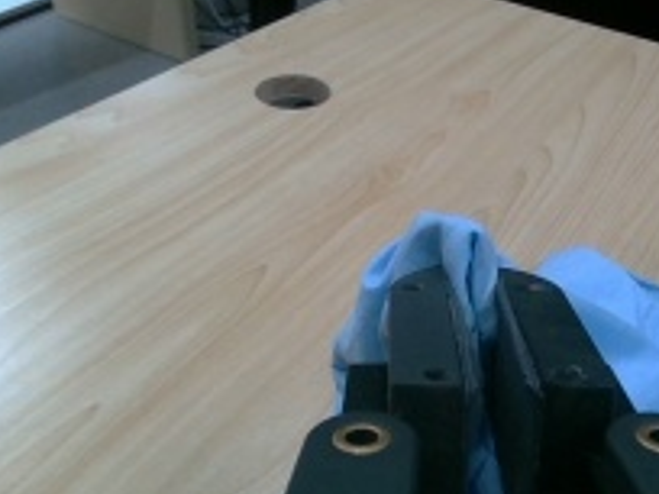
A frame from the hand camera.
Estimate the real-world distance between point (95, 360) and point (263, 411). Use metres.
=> Approx. 0.073 metres.
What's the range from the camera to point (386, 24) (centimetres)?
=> Approx. 56.5 centimetres.
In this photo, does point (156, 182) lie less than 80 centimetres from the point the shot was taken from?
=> Yep.
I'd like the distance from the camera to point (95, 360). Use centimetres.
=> Approx. 28.6 centimetres.
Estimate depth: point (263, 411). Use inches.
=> Approx. 10.4 inches.
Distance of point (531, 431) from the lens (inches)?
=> Approx. 3.0 inches.
